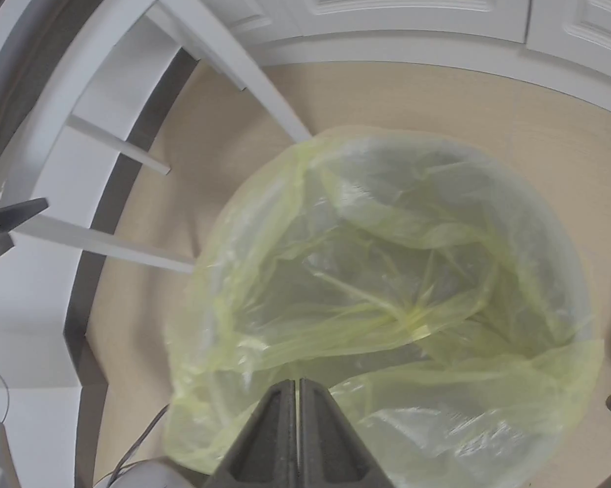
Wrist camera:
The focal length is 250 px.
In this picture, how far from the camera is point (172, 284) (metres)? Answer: ~0.562 metres.
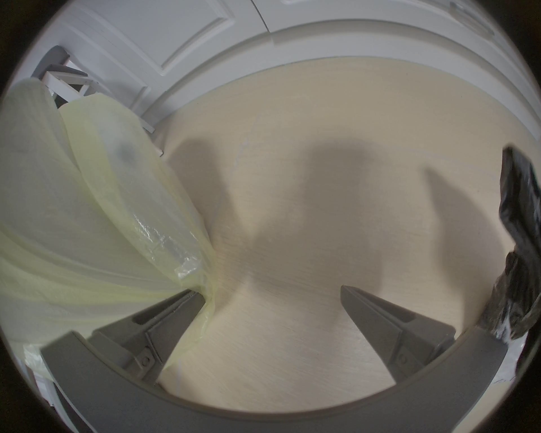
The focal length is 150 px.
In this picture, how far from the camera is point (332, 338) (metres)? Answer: ~0.083 metres.
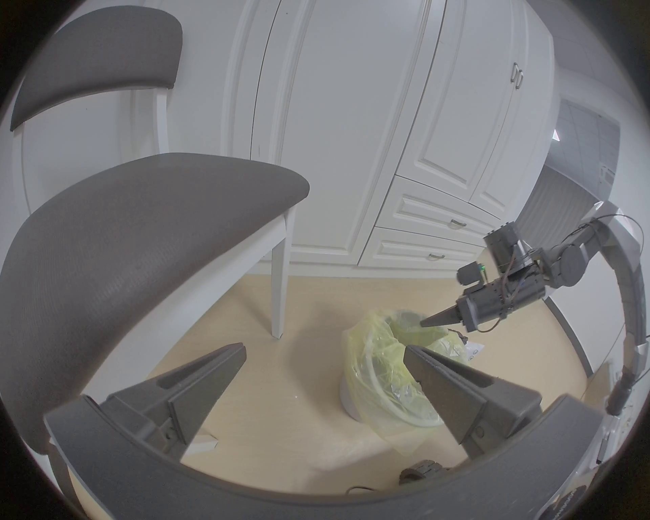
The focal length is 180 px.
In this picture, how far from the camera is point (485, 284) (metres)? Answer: ~0.208 metres.
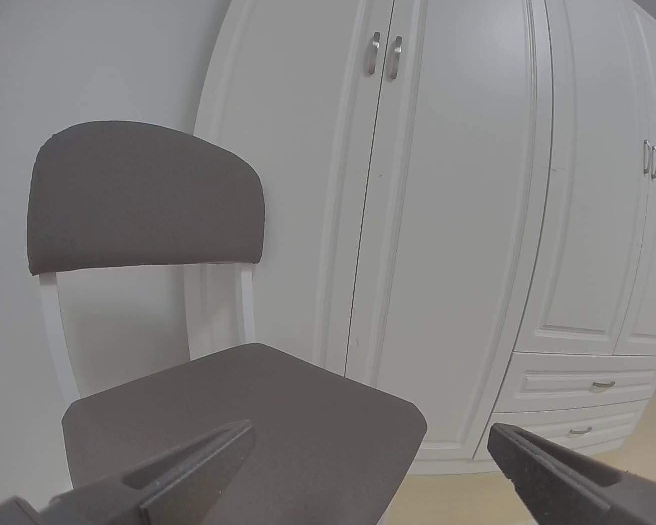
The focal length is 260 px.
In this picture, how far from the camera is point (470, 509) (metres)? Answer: ~0.434 metres.
